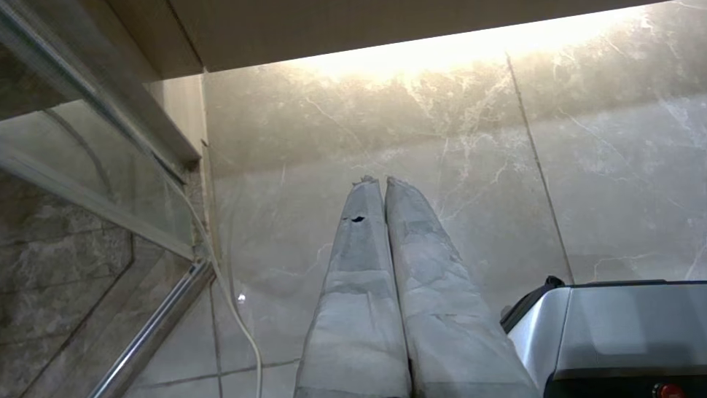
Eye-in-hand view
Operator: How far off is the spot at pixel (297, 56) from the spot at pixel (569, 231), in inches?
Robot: ~21.1 in
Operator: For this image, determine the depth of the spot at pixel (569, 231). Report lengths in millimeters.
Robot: ~823 mm
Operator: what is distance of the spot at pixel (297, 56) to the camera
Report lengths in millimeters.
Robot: ~665 mm
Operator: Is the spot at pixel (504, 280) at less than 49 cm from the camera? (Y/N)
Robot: N
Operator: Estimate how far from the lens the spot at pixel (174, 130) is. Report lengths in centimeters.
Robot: ~69.3 cm
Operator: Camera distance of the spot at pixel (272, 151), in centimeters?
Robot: ~86.3 cm
